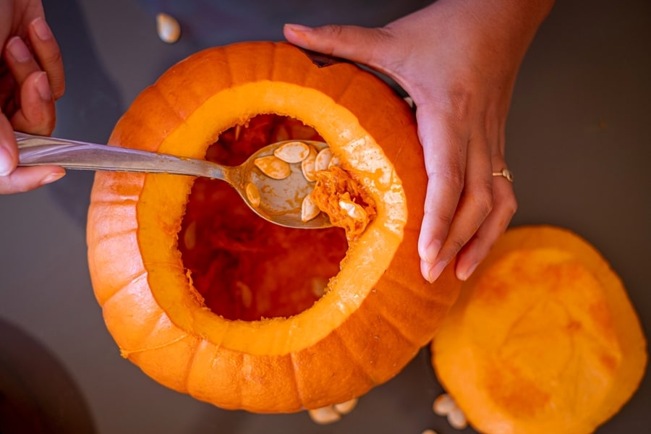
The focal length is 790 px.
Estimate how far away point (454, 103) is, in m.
0.50
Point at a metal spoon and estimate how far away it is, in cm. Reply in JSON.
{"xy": [143, 160], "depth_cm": 44.1}
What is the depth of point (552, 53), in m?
0.64
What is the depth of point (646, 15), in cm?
64.3
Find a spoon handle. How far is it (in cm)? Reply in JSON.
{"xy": [108, 158], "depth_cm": 42.8}
